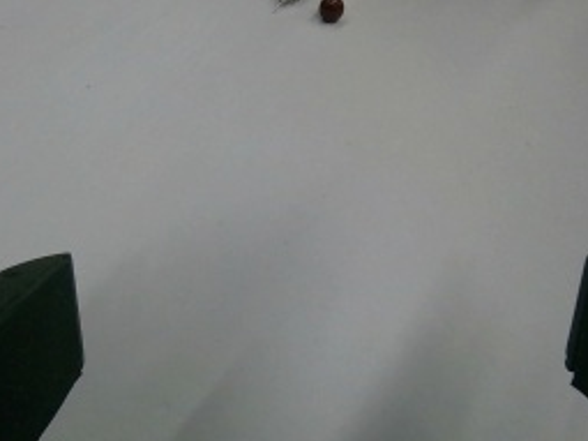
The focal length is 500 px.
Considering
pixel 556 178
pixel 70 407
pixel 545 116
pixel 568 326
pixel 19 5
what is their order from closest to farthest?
1. pixel 70 407
2. pixel 568 326
3. pixel 556 178
4. pixel 545 116
5. pixel 19 5

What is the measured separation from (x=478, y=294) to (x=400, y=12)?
0.503 feet

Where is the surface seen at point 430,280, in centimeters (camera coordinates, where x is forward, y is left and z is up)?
(15.7, -4.2, -1.9)

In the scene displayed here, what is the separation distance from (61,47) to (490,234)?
189 millimetres

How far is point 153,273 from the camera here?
0.497 feet

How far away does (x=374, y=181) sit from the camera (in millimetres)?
181

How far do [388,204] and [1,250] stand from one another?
0.127 m

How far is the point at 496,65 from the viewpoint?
22.7cm

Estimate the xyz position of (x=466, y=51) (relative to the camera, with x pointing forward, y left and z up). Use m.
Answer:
(0.232, -0.078, 0.076)

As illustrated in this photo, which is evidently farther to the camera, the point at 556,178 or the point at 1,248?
the point at 556,178

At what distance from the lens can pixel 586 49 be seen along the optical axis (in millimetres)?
240

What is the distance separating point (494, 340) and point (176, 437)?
93mm

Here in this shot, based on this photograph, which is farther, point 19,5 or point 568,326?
point 19,5

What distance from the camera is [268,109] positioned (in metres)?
0.199

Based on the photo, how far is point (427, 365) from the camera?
0.141 meters

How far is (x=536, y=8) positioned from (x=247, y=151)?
0.178m

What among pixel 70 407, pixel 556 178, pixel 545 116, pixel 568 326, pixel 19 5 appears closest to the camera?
pixel 70 407

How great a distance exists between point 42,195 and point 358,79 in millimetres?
132

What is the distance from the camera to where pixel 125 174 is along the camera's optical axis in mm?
174

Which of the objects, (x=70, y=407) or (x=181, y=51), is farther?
(x=181, y=51)

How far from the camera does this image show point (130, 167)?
6.95 inches

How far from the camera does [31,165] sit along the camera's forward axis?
0.570 ft

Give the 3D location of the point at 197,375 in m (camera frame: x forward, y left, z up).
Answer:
(0.134, 0.026, -0.042)
